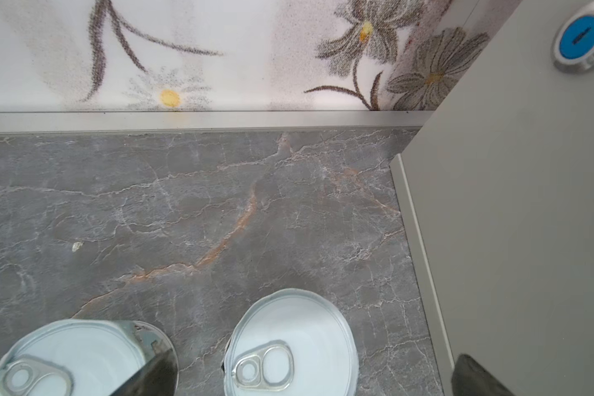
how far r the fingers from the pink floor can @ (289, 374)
6.9 cm
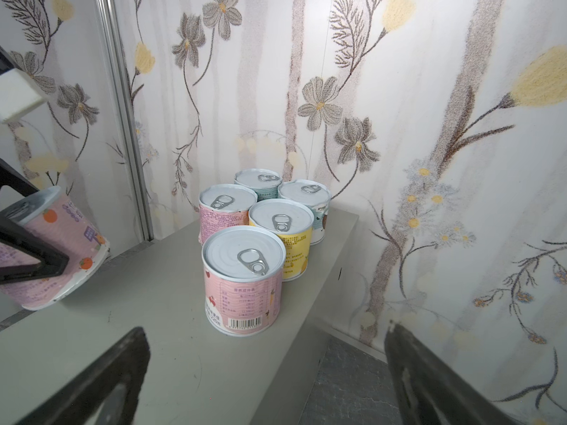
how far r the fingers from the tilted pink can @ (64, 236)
18.4 cm
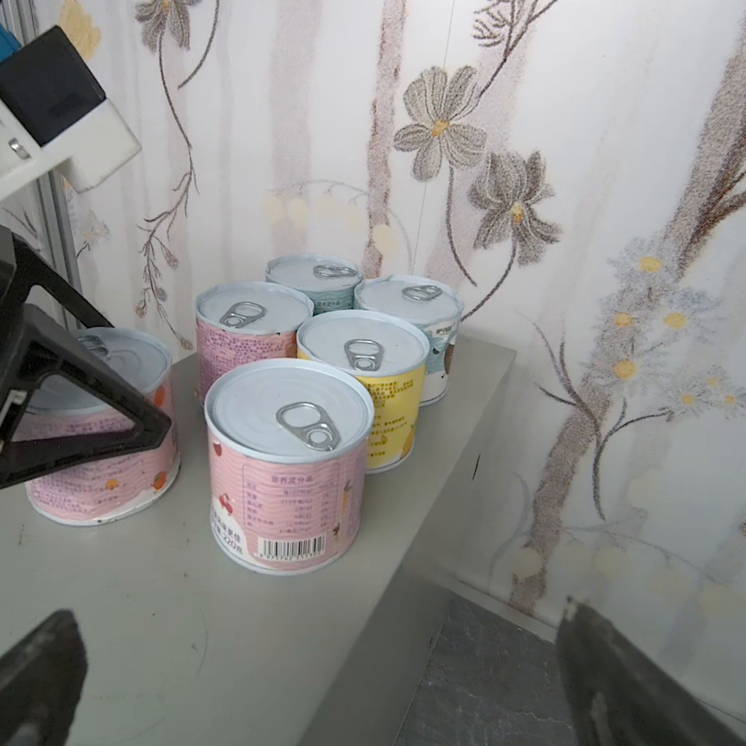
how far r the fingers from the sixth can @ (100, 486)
16.2 cm
